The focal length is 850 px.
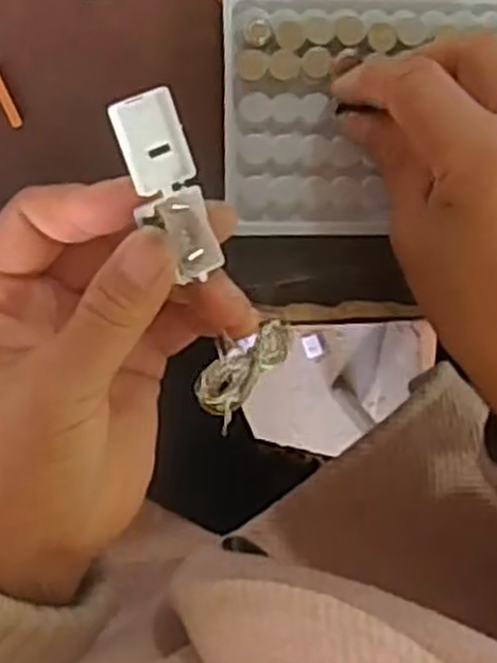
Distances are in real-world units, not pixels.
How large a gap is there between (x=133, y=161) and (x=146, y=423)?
0.312 ft

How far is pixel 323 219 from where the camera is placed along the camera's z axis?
0.328 metres

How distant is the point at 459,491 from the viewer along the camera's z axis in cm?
40.6

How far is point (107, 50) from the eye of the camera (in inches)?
12.60

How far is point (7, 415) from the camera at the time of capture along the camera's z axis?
0.802 ft

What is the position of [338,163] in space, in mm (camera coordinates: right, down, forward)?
(34, -65, 325)

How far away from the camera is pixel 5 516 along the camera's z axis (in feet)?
0.816

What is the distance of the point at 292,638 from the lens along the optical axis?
0.763ft

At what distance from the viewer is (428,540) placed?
405mm

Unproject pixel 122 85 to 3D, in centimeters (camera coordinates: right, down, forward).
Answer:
(-4.9, -9.6, 32.3)

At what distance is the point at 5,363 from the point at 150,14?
15.0cm

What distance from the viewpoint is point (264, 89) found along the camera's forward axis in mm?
321

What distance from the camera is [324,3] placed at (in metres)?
0.321

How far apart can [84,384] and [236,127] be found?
13.0 centimetres

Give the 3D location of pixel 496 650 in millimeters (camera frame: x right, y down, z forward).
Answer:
(72, 93, 252)
